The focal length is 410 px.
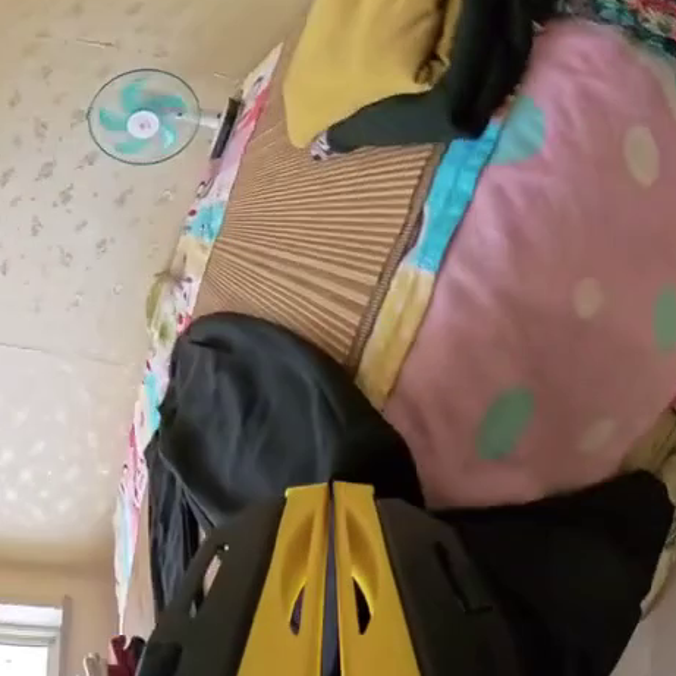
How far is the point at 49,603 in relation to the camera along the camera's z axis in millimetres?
1878

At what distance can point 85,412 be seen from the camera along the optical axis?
195.8 centimetres

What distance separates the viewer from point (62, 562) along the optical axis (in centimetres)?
217.5

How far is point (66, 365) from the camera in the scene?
185.0cm

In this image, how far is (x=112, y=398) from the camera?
6.535ft

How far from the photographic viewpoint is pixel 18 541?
1.99 meters

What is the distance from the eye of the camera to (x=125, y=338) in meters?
1.93

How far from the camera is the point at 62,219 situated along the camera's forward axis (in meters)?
1.66

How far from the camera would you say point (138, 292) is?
190.0cm

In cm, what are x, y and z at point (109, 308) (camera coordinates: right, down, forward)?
(-107.7, -20.7, 186.5)
